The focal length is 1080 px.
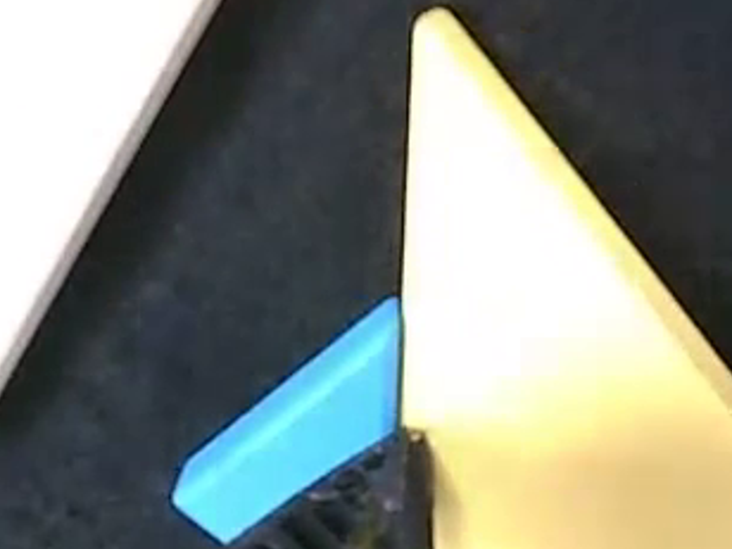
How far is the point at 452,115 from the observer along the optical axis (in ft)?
0.35

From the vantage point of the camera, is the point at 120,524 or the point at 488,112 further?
the point at 120,524

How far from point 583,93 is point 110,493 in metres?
0.07

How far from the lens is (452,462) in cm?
12.1

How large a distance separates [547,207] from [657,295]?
0.050 feet

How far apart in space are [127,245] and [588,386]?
51 millimetres

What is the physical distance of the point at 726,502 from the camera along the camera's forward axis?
11.3 centimetres

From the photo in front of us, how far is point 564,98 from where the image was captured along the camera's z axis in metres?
0.11

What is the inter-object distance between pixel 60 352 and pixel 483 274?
49 mm

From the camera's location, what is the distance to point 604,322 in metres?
0.11

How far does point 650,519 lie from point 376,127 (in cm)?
5.2

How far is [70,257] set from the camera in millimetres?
119

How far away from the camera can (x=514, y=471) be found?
12.0 centimetres

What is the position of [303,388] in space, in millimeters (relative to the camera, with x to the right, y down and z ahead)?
(-7, 13, 125)

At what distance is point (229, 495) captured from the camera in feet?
0.43

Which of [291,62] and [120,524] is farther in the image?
[120,524]

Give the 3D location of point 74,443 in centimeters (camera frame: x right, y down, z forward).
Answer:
(-3.4, 2.0, 13.3)

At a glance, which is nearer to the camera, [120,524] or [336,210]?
[336,210]

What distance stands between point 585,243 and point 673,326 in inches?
0.52

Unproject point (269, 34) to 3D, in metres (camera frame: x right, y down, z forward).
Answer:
(-0.009, -0.023, 0.108)

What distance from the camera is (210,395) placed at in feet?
0.41
